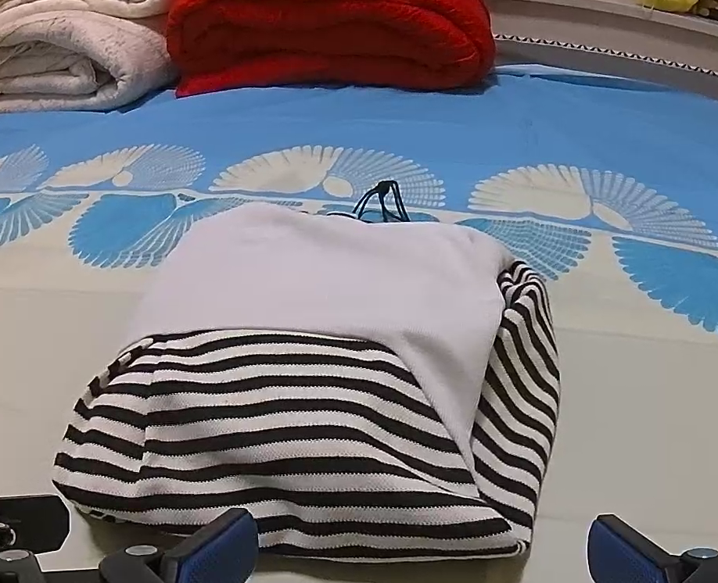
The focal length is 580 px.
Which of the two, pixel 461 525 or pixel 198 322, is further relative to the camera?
pixel 198 322

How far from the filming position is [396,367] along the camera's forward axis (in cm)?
30.1

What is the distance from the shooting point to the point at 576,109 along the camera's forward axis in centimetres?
88.7

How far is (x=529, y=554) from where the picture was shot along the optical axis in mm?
270

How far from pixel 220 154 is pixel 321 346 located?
0.532 m

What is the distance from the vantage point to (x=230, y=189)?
0.668 metres

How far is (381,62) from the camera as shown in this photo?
951mm

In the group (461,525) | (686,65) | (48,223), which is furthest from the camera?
(686,65)

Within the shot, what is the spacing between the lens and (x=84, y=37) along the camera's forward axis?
96.2cm

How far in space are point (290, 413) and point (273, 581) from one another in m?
0.087

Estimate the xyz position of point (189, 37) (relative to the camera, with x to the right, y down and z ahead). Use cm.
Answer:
(-31.0, -46.4, 96.3)

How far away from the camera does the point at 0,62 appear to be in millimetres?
1059

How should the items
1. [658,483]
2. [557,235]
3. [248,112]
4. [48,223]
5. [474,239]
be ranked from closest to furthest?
1. [658,483]
2. [474,239]
3. [557,235]
4. [48,223]
5. [248,112]

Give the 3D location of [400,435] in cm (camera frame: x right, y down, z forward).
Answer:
(2.0, 7.0, 27.9)

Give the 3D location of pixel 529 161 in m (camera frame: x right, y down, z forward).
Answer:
(0.206, -0.166, 0.700)

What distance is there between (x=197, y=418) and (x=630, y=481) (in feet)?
0.798

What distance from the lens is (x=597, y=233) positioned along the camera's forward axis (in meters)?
0.549

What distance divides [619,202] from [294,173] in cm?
37.5

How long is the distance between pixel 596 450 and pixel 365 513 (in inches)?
6.12

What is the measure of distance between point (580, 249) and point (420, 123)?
0.379 m

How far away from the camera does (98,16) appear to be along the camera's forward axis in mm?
977

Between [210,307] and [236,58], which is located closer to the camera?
[210,307]

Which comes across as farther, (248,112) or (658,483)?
(248,112)
